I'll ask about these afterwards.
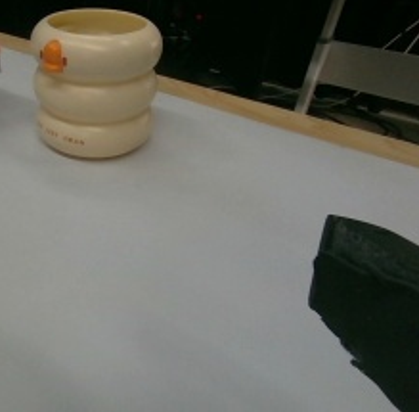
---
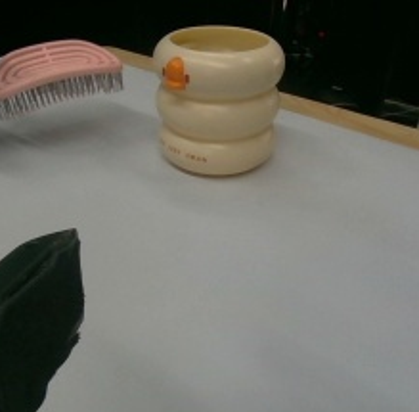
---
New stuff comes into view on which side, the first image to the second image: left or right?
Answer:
Left.
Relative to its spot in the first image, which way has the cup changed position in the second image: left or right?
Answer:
Right.
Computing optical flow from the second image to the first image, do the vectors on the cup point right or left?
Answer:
Left.
